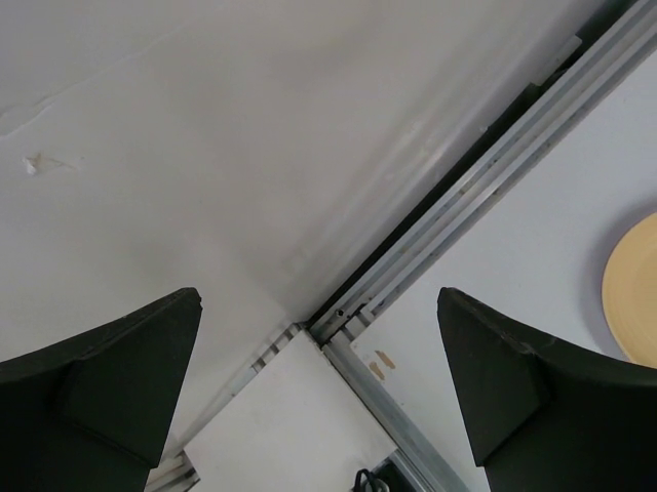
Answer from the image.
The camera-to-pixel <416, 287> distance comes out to 50.6 cm.
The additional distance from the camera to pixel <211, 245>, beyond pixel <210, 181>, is 4.9 cm.
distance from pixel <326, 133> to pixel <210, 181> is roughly 9.6 cm
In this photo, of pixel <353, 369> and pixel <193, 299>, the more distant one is pixel <353, 369>.
